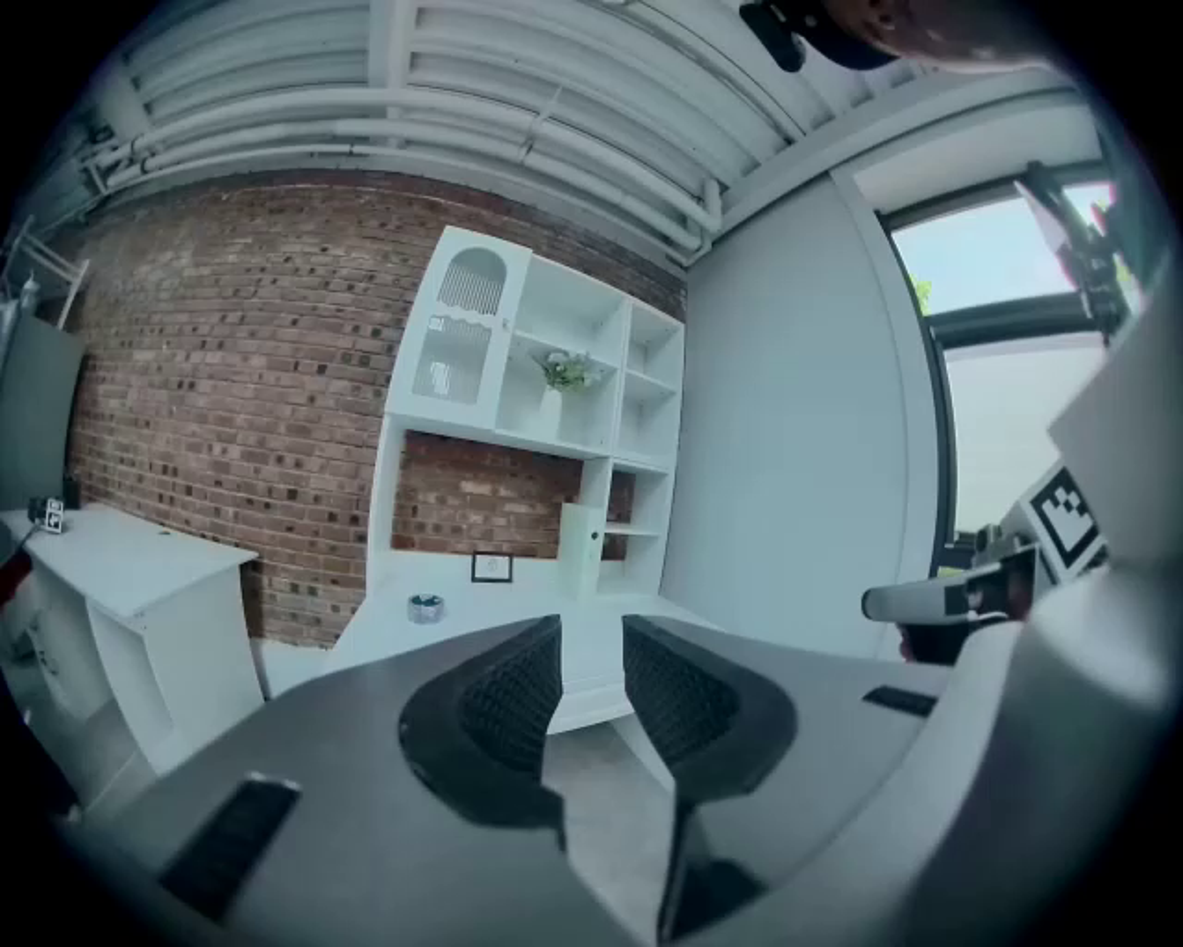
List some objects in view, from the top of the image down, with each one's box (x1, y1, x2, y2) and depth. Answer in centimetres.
potted plant: [536, 350, 603, 437]; 88.3 cm
white desk: [322, 553, 713, 732]; 68.8 cm

